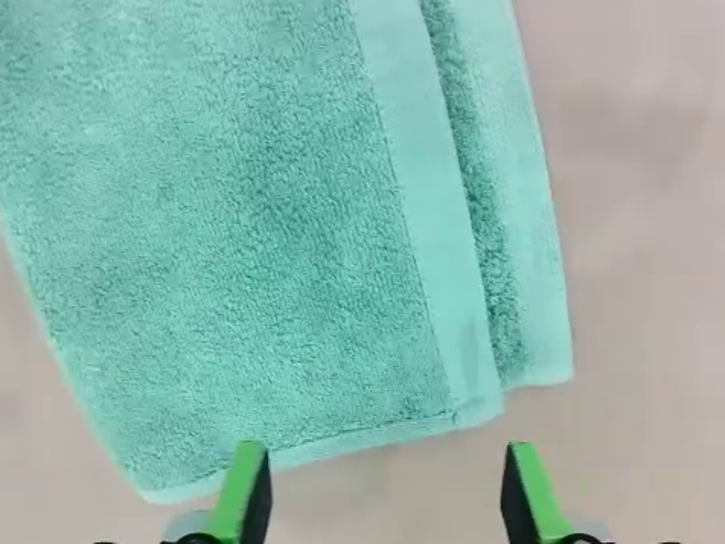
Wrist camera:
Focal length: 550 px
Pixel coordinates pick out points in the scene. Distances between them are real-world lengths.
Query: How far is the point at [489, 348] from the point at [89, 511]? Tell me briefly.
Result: 19.8 centimeters or so.
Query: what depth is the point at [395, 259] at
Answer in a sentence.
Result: It's about 17.8 centimeters away.
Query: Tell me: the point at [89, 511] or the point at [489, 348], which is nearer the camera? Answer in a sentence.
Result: The point at [489, 348] is the nearer one.
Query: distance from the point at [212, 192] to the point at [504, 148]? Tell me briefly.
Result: approx 9.4 centimeters
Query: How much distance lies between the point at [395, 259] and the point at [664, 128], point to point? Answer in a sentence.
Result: It's about 10.2 centimeters.
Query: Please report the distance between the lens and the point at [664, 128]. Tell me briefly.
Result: Depth: 16.1 centimeters.
